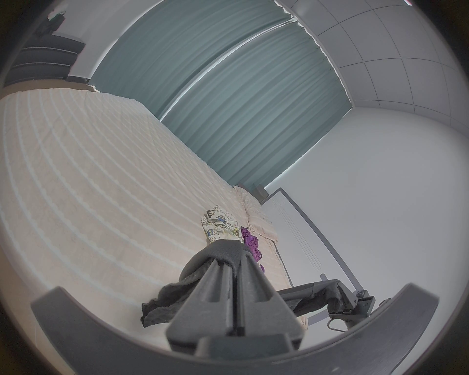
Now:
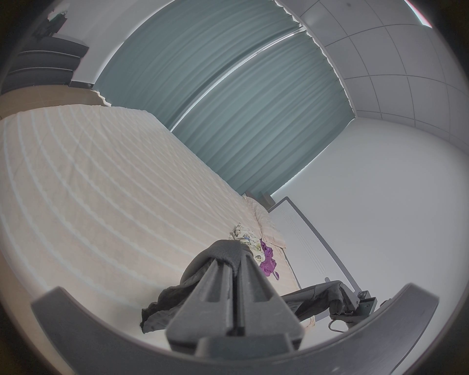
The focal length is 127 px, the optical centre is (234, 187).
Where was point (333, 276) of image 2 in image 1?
[329, 272]
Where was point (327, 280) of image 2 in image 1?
[323, 277]
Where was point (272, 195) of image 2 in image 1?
[265, 188]
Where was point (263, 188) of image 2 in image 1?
[256, 180]
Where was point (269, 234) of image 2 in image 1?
[257, 223]
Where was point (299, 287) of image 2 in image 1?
[290, 283]
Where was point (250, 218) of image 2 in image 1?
[236, 206]
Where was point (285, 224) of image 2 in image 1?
[277, 216]
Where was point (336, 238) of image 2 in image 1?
[334, 229]
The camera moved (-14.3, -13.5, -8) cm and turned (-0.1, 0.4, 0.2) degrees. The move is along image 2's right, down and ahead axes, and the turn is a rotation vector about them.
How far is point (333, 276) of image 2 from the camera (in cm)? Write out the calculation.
Match in image 1: (329, 272)
Lens distortion: too large to triangulate
Depth by eye ≈ 75.7 cm
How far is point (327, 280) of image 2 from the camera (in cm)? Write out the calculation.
Match in image 1: (323, 277)
Lens distortion: too large to triangulate
Depth by eye ≈ 77.3 cm
